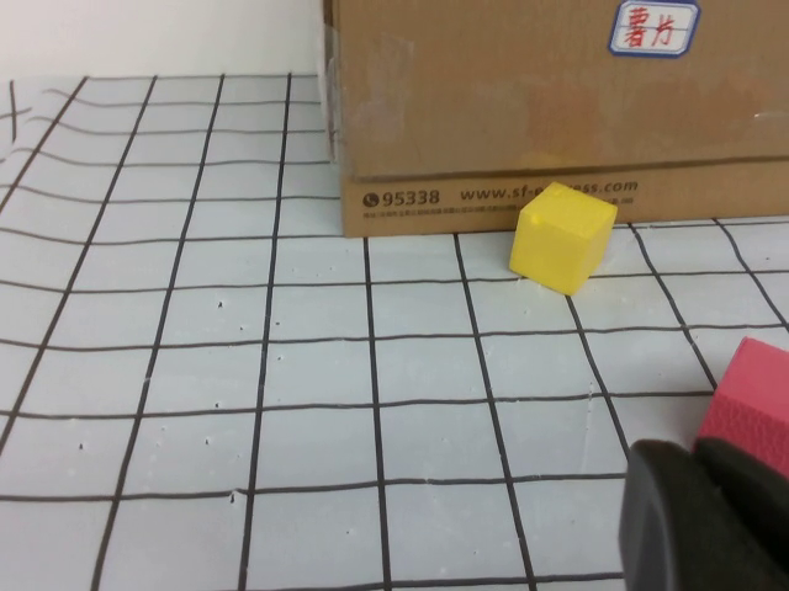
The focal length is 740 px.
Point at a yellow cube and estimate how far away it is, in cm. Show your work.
Position in the image: (564, 238)
Edges: (541, 284), (579, 190)
Size in pixels = √((579 − 541)² + (284 − 190)²) = 101 px
True size ≈ 5.0 cm
Distance from the camera = focal length × true size / size in pixels = 740 × 5.0 / 101 = 36.6 cm
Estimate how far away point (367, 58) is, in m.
0.329
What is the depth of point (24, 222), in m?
0.410
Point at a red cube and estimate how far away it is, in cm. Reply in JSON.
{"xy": [752, 399], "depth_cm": 27.1}
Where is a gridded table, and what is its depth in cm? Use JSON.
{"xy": [310, 371], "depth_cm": 32.8}
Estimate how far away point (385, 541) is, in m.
0.266
